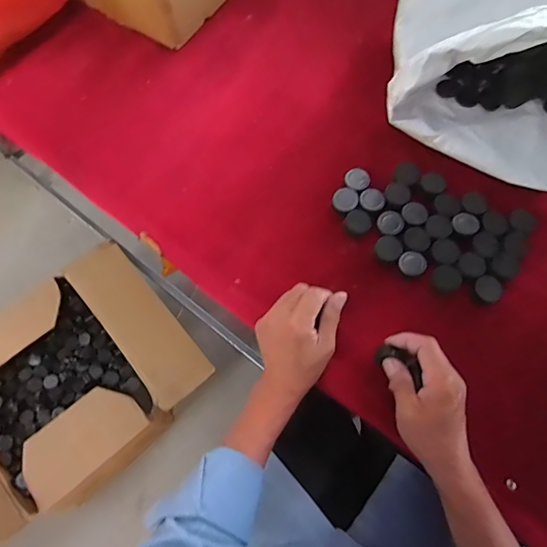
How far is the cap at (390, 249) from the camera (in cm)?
49.1
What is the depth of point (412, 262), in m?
0.483
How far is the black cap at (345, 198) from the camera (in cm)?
51.7
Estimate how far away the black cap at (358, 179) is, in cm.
52.4
